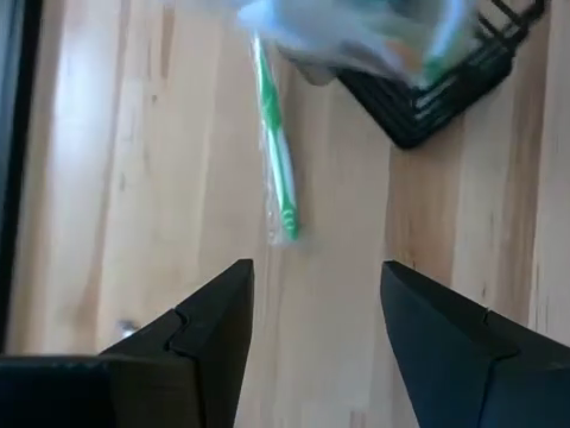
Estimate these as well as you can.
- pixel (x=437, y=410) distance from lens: 0.075 m
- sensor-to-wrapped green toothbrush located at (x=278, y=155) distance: 0.276 m
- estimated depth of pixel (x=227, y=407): 0.078 m
